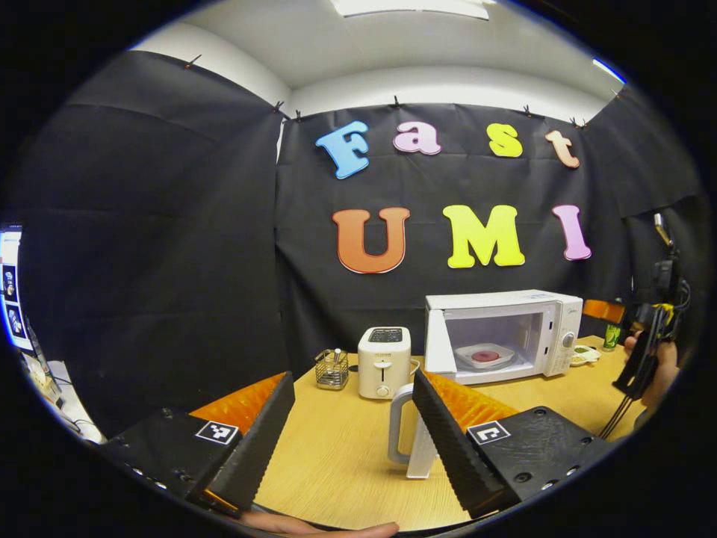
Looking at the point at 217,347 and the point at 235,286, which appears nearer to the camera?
the point at 217,347

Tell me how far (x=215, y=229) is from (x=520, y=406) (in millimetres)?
1053

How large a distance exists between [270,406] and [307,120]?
136.3cm

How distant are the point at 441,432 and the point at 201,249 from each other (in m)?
0.821

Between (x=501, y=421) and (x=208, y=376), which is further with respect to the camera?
(x=208, y=376)

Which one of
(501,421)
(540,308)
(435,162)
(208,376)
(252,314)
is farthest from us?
(435,162)

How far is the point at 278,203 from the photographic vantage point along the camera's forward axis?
3.271ft

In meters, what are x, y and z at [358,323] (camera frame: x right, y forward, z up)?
(0.001, 0.921, -0.246)

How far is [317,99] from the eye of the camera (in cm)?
105.3

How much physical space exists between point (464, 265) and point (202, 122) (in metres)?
1.229

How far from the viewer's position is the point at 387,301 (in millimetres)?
916

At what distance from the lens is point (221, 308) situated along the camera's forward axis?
71.4cm

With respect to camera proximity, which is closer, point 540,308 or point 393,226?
point 540,308

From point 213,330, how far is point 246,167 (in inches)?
28.37

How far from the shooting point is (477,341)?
0.645 meters

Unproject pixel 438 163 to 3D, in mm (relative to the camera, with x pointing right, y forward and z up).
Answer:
(352, 926, 535)

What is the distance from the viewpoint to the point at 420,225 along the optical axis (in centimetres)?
93.0

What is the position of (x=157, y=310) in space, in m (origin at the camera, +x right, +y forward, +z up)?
(-0.594, 0.511, -0.136)

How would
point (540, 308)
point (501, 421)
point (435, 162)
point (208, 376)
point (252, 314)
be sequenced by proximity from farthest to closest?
1. point (435, 162)
2. point (252, 314)
3. point (208, 376)
4. point (540, 308)
5. point (501, 421)

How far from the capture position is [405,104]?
95.6 centimetres

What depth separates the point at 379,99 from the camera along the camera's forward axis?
990mm

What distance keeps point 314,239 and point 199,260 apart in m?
0.471

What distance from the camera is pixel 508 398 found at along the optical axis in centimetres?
39.5
